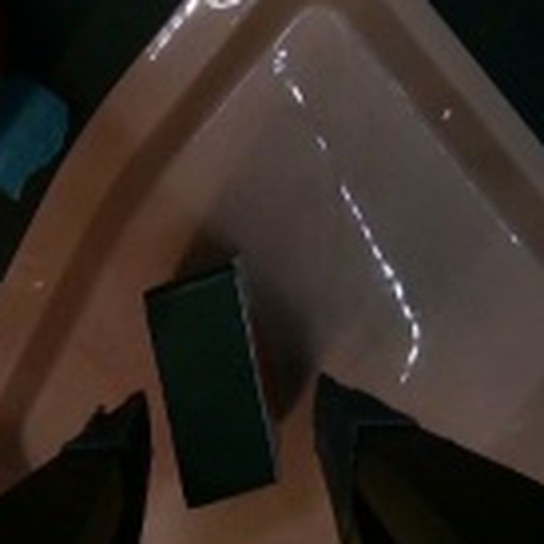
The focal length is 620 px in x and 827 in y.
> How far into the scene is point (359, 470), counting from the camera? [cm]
11.6
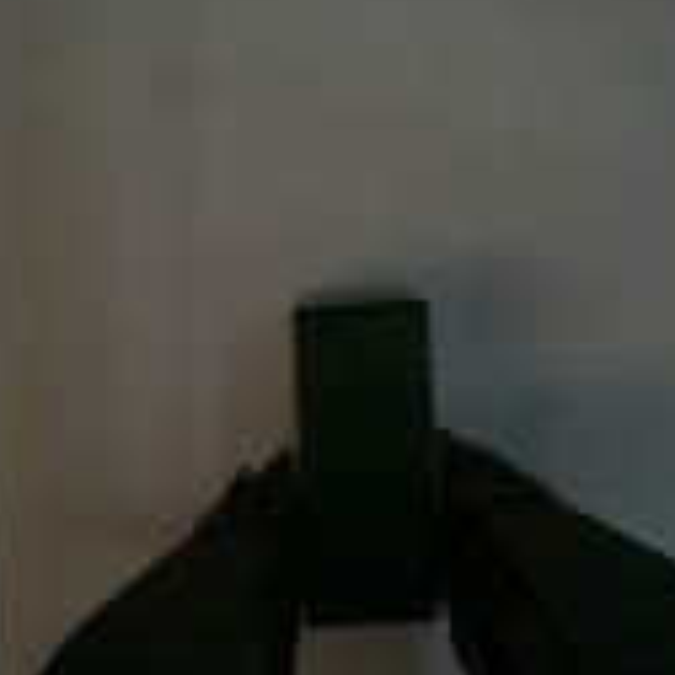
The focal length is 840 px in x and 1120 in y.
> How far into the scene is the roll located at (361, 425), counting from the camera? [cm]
12.4
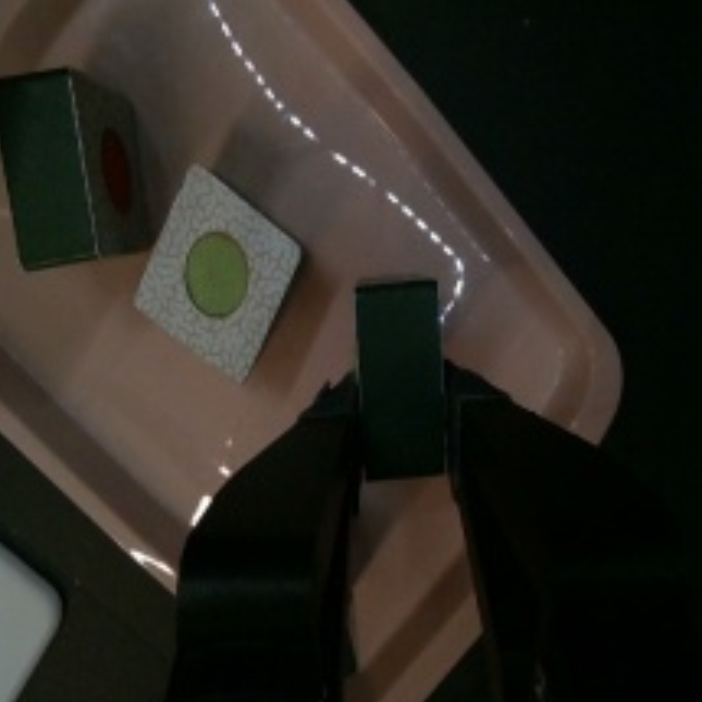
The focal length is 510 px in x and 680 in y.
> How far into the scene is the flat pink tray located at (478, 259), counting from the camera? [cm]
17.4
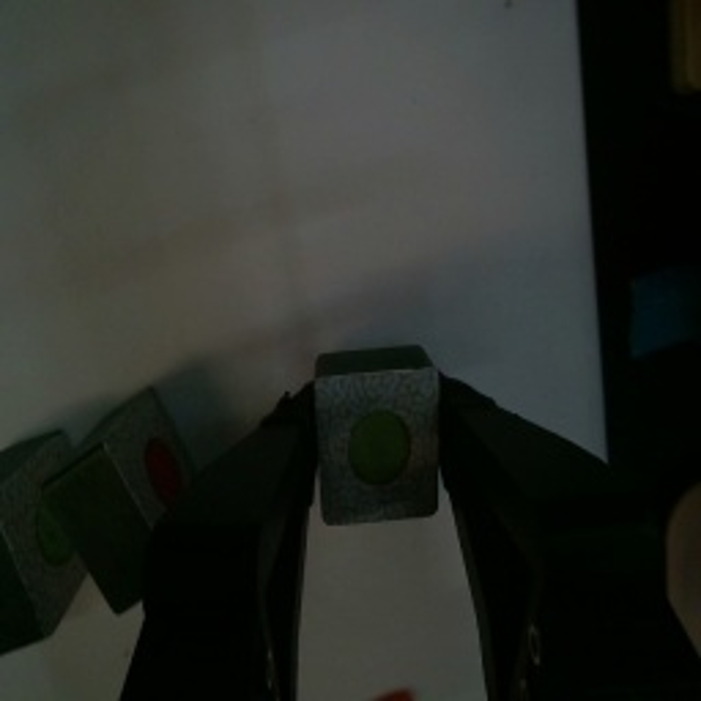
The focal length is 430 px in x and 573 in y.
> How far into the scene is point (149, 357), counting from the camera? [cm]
14.8
